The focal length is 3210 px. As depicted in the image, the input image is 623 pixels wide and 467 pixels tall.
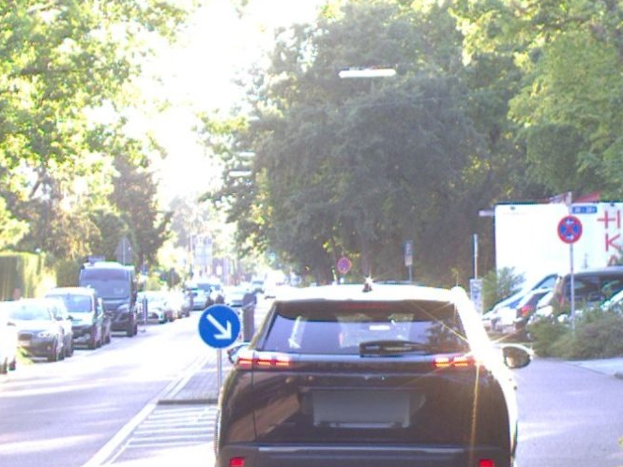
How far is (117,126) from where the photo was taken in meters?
64.3

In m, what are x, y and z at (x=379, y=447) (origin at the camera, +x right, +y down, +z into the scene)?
(0.38, 1.18, 17.70)

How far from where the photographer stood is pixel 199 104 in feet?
190

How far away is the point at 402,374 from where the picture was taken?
17771 mm

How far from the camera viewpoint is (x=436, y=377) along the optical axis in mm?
17812

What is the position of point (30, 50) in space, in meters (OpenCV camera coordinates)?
(-4.41, -2.85, 50.48)

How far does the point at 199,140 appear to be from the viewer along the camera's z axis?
5846 cm

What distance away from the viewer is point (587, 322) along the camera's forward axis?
67508 millimetres

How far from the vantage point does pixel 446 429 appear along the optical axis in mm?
17788

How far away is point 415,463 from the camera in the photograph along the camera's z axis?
57.9 feet

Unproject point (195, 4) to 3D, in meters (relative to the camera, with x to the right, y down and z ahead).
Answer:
(-2.04, -4.03, 56.94)

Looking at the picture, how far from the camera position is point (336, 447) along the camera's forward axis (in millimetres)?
17712
